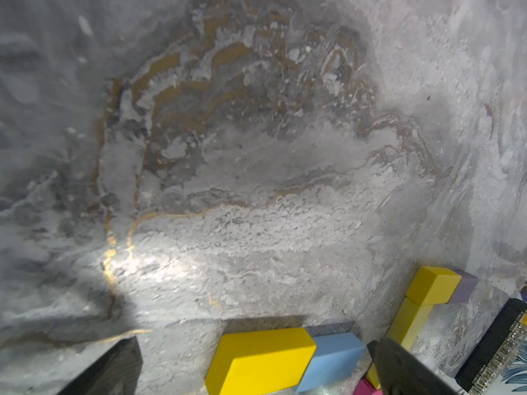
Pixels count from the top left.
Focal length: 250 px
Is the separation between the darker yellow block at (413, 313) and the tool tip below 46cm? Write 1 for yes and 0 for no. 1
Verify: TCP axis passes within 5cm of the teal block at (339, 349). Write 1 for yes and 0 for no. 0
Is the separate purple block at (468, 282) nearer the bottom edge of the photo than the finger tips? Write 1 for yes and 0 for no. 0.
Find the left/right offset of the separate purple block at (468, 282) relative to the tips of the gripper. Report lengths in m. About 0.222m to the right, I think.
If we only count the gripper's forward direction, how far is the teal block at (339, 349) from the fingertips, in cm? 5.3cm forward.
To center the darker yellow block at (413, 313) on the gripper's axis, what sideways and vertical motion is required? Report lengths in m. Go 0.138m to the right and 0.086m down.
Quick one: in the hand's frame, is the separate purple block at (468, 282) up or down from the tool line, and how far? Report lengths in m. You'd move 0.092m down.
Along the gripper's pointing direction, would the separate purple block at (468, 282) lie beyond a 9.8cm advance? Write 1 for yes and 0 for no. 1
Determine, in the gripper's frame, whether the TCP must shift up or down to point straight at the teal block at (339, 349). The gripper should go down.
